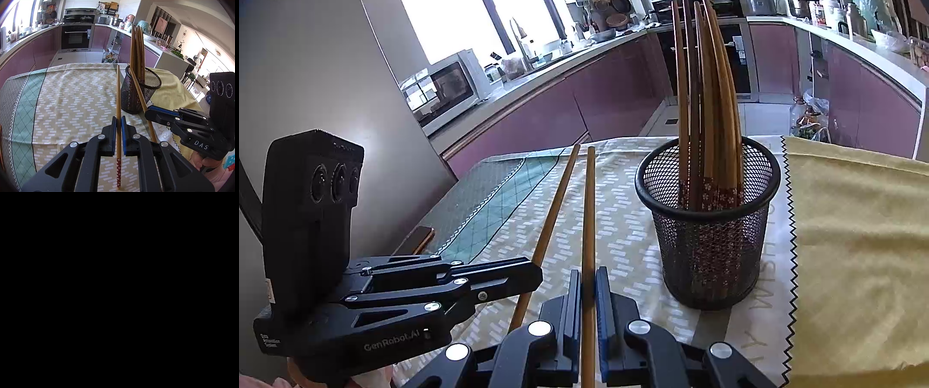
<question>Which sits in front relative to the camera, pixel (145, 127) or the oven near (76, 37)?</question>
<answer>pixel (145, 127)</answer>
<question>Could you check which is nearer to the camera, pixel (165, 78) or pixel (163, 49)?</question>
<answer>pixel (165, 78)</answer>
<question>Please tell me the depth of pixel (92, 27) as seen from the camera. Measure in mm.</question>
<answer>~1685 mm</answer>
<question>Which is closer: pixel (116, 55), pixel (164, 72)?</question>
<answer>pixel (164, 72)</answer>
